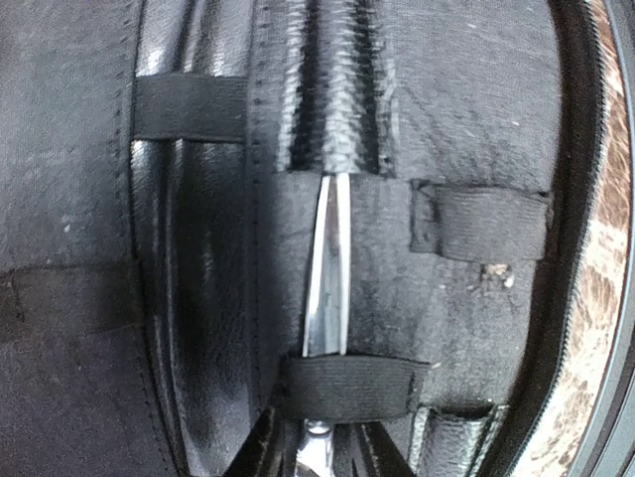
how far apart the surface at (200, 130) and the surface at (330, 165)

about 0.035 m

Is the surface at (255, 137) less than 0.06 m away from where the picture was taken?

nope

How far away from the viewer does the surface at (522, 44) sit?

about 0.067 m

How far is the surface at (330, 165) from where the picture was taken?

about 0.075 m

